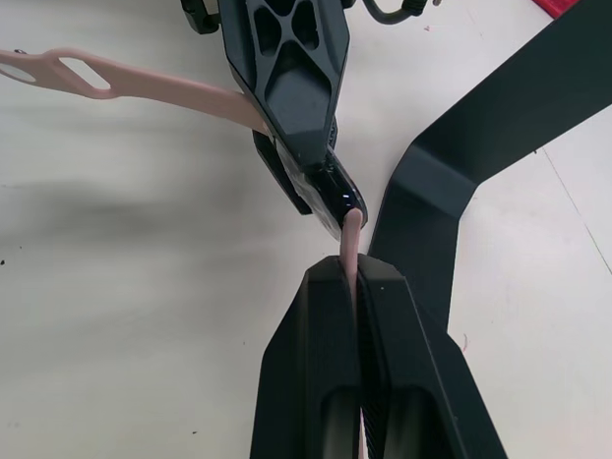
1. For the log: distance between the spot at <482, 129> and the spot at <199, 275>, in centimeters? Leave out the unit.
16.4
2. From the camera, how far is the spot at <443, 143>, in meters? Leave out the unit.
0.223
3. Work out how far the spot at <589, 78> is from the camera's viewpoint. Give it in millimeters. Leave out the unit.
164
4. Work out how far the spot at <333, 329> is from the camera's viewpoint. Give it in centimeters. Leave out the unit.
6.5
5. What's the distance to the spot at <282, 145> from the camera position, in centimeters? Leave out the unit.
9.2
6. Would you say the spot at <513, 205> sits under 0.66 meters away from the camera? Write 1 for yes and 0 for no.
1
